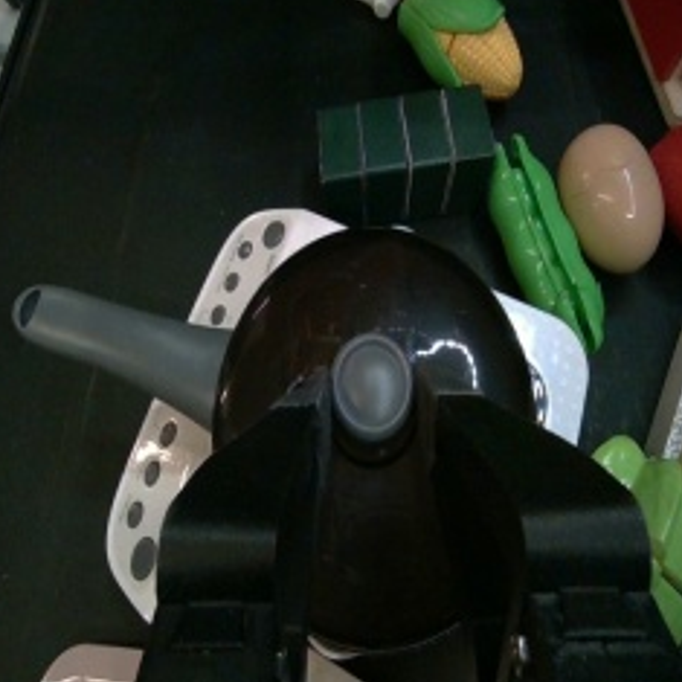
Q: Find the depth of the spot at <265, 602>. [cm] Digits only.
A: 7.2
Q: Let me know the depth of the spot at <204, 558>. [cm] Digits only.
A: 7.2
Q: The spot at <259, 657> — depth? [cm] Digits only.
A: 6.8
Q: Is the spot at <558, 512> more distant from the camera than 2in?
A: yes
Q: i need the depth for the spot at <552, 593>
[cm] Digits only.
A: 7.0
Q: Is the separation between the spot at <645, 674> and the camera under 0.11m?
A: yes
